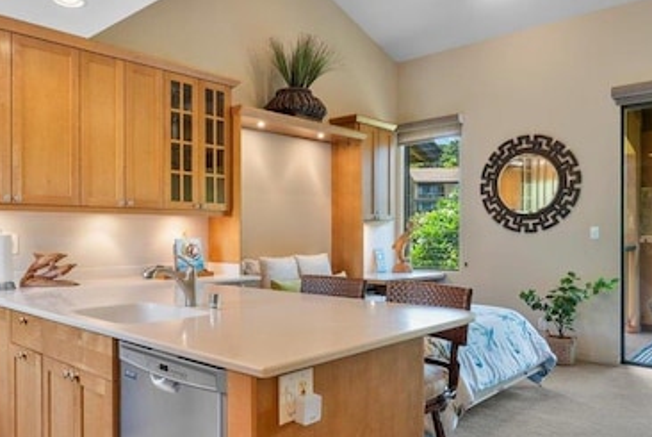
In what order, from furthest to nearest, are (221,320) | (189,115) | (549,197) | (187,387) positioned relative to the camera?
(549,197), (189,115), (221,320), (187,387)

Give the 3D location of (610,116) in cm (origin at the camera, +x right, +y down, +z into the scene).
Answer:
(266, -95, 525)

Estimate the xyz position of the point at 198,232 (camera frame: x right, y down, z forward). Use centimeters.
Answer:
(-109, 12, 436)

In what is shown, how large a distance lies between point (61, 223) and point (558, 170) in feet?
15.2

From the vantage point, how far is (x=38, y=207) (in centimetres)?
308

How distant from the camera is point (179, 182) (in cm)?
386

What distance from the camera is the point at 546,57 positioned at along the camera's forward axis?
563 cm

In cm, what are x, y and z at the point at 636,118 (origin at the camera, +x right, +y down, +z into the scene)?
(295, -95, 533)

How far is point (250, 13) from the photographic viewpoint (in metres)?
5.06

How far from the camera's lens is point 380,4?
5.91 meters

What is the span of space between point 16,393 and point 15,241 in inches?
49.6

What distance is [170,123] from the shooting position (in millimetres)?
3785

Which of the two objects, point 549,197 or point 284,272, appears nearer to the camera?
point 284,272

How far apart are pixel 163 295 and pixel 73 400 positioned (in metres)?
0.79

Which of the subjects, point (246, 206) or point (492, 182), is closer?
point (246, 206)

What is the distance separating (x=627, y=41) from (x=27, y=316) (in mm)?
5457

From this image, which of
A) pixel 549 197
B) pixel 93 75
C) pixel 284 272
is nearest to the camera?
pixel 93 75

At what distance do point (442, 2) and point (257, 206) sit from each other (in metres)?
2.90

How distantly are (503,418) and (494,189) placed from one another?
2.90 meters

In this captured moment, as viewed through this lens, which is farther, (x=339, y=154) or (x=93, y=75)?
(x=339, y=154)

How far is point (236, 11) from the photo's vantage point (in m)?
4.92

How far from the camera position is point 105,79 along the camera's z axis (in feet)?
11.2

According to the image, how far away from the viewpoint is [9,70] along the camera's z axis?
295 cm
